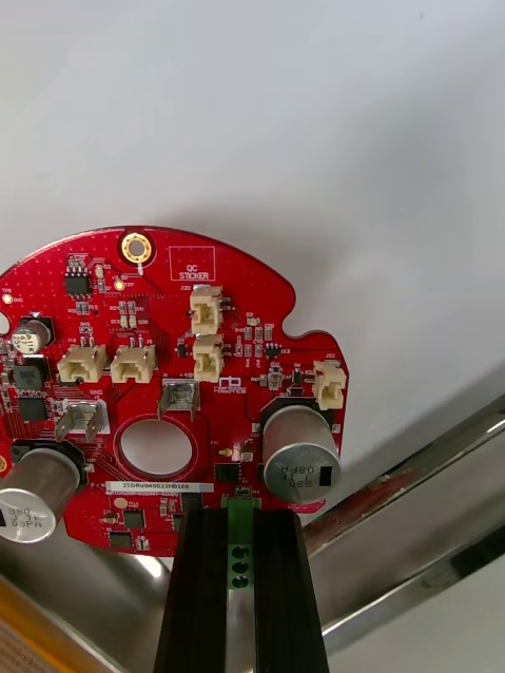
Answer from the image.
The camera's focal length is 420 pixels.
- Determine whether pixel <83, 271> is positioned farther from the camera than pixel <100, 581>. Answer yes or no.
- No
